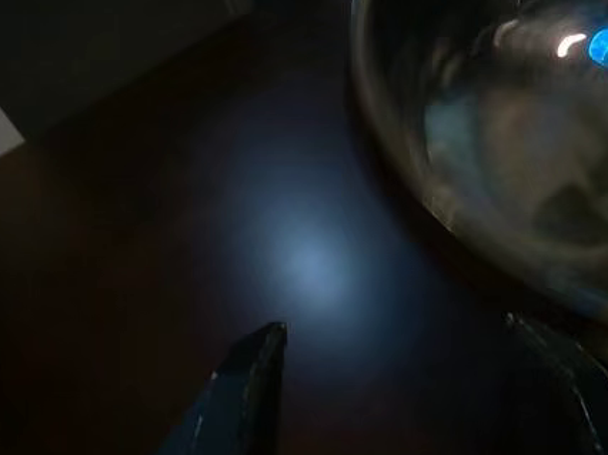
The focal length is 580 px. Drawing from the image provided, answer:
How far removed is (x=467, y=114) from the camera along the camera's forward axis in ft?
0.626

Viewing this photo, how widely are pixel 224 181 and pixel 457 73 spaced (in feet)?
0.738

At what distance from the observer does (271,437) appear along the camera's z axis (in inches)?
3.56

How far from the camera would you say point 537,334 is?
0.091m

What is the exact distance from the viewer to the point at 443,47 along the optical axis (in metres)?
0.187

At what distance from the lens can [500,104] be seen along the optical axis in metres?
0.195

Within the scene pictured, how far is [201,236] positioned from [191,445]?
0.280 meters

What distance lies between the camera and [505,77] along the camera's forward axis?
0.644ft

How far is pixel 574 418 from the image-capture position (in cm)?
7.5

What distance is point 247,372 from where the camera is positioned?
8.7 cm

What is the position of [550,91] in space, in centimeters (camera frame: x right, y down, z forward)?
(8.5, -4.7, 19.8)

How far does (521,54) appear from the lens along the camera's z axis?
0.647ft

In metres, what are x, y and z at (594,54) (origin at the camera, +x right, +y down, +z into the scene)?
(0.100, -0.060, 0.198)

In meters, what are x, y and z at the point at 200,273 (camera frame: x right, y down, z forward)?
(-0.056, 0.025, 0.323)

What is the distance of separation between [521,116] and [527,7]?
0.120 ft
